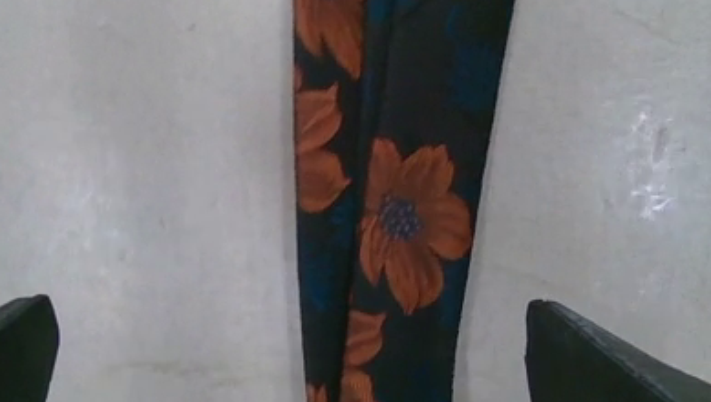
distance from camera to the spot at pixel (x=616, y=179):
21.1 cm
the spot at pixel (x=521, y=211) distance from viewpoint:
21.4 cm
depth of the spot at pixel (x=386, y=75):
19.5 cm
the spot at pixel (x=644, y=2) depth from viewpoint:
19.9 cm
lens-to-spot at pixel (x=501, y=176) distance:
21.2 cm
